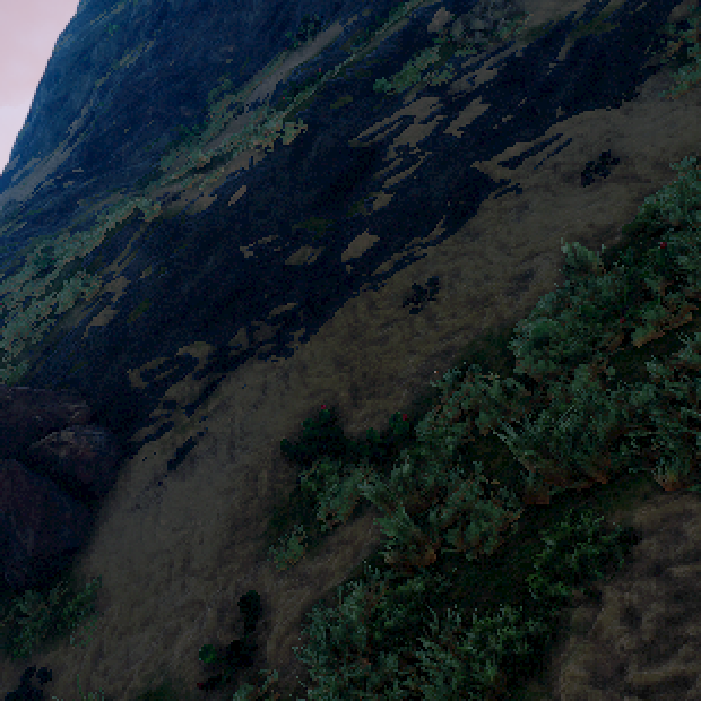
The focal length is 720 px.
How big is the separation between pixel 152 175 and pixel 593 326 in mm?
18639

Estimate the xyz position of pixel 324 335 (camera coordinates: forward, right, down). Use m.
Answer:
(10.70, -0.45, -0.25)

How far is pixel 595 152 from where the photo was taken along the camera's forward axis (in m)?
10.2

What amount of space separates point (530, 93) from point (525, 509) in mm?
8723

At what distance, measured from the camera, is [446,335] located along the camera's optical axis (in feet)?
29.0

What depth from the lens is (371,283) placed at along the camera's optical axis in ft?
36.4

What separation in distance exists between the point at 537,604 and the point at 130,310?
10829 millimetres

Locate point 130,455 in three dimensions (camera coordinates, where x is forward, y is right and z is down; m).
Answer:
(11.02, -3.49, 1.62)

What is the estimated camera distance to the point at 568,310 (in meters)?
7.27

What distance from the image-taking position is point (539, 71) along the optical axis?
12.3 m

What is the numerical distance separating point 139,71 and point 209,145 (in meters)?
9.82

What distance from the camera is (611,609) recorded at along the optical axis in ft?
12.5

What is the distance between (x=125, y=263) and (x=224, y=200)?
2589 mm

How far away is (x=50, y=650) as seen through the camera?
864 cm

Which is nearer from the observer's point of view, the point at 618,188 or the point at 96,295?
the point at 618,188

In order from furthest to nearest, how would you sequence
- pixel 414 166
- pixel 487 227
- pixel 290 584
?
pixel 414 166 → pixel 487 227 → pixel 290 584

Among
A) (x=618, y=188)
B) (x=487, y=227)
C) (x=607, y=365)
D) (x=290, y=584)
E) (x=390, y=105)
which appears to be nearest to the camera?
(x=607, y=365)

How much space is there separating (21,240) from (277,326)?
1479cm

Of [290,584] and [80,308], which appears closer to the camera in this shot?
[290,584]

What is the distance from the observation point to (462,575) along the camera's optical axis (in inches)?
201

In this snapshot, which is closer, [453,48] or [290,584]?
[290,584]

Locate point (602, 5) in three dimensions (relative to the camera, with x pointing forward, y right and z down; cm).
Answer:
(1230, 402, -569)

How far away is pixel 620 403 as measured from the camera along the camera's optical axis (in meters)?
5.45
